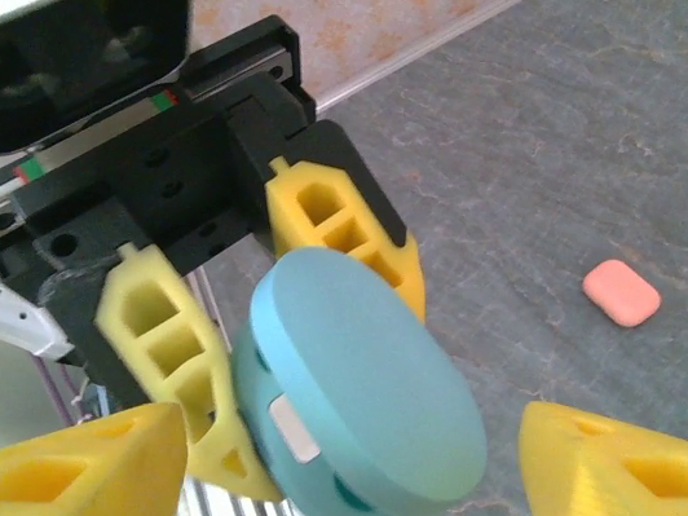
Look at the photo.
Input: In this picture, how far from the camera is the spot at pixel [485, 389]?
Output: about 45.3 cm
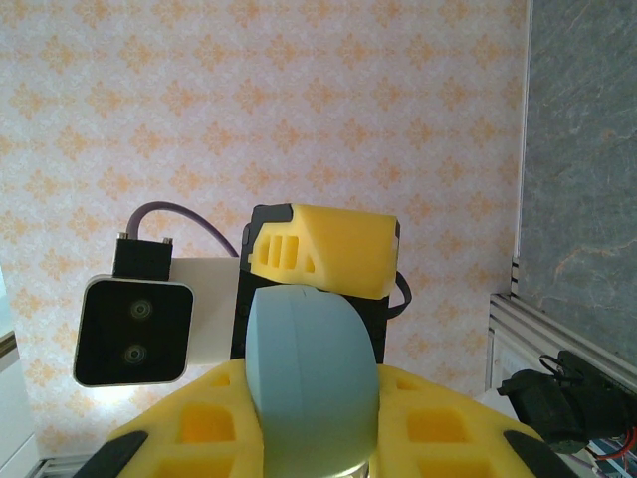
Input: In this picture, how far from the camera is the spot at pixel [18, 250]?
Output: about 69.5 cm
